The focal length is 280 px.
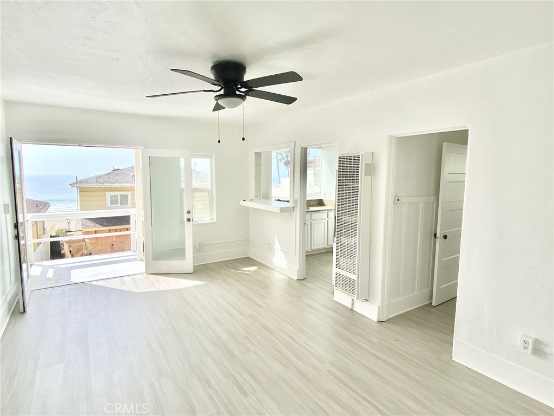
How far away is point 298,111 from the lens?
170 inches

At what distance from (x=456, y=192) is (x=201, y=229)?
13.7 feet

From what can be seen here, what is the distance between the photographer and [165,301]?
12.2ft

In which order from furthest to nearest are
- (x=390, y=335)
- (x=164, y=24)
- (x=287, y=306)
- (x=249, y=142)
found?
1. (x=249, y=142)
2. (x=287, y=306)
3. (x=390, y=335)
4. (x=164, y=24)

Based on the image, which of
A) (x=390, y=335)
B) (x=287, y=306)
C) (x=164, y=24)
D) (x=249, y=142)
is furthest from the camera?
(x=249, y=142)

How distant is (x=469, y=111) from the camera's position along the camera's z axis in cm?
236

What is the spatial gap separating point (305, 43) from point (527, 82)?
1.62 metres

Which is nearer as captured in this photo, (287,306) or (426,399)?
(426,399)

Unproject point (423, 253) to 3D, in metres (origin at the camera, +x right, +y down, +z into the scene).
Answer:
(1.87, 0.58, 3.60)

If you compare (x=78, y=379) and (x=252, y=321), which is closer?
(x=78, y=379)

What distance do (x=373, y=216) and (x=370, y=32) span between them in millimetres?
1962

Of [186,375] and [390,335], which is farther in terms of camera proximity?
[390,335]

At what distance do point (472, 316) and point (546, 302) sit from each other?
1.77 feet

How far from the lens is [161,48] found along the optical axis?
2.10m

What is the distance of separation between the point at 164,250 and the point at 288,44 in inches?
160

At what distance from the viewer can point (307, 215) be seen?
5.84 meters

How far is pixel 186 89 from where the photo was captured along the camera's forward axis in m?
3.11

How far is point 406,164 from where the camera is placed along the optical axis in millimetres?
3236

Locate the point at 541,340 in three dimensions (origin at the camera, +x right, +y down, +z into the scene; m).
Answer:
(1.91, 0.96, 2.04)

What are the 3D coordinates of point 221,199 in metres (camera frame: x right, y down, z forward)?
(-1.09, -0.17, 5.51)

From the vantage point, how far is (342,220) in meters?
3.51

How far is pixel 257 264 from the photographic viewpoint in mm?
5375

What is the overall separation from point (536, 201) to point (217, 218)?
463 cm
